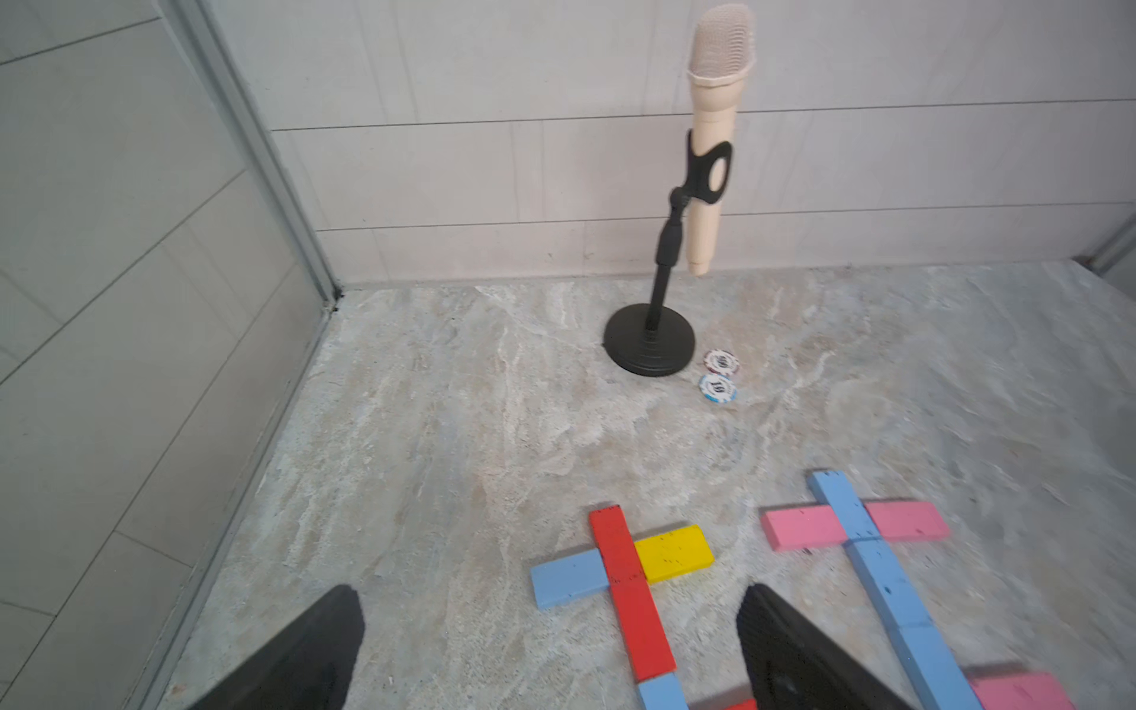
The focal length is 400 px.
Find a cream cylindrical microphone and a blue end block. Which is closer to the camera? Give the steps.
Cream cylindrical microphone: at (723, 35), depth ≈ 29.1 cm
Blue end block: at (570, 578), depth ≈ 32.0 cm
Depths: 29.1 < 32.0
Closer to the camera: cream cylindrical microphone
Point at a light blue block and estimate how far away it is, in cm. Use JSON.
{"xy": [897, 602], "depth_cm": 31.0}
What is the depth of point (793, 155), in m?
0.519
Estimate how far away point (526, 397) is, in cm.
46.0
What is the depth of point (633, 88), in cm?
46.3
